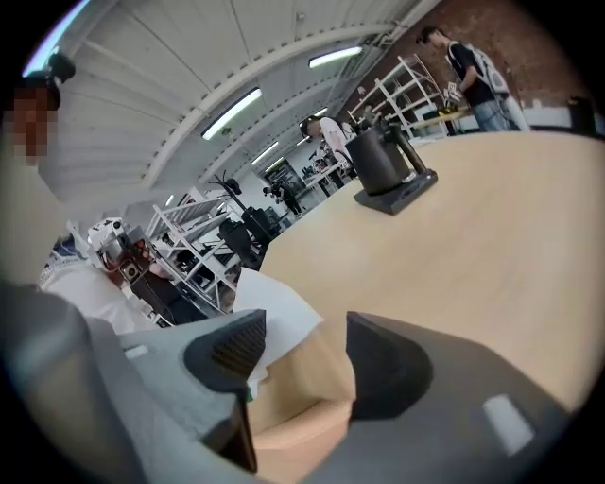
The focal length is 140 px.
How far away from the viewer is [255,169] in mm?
4822

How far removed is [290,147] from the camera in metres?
4.589

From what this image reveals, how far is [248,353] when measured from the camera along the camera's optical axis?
0.067 meters

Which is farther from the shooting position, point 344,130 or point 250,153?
point 250,153

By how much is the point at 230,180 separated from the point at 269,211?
364.3cm

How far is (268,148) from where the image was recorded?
4.220m

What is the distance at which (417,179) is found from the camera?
0.847ft

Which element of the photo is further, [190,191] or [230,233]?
[190,191]

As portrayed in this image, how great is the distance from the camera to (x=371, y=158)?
28.5cm

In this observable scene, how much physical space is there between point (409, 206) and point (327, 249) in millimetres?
212

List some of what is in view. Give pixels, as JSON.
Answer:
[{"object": "tissue", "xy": [280, 312]}]

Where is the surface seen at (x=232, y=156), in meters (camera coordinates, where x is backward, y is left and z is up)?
(-3.552, 2.088, 2.478)

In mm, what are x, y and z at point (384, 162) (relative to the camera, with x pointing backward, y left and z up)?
(-276, -183, 181)

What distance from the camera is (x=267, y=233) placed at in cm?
201.4

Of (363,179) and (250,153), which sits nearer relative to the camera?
(363,179)

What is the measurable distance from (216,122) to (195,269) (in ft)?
7.243

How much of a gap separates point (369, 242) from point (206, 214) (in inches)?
151.47

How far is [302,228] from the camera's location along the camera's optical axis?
64.7 cm
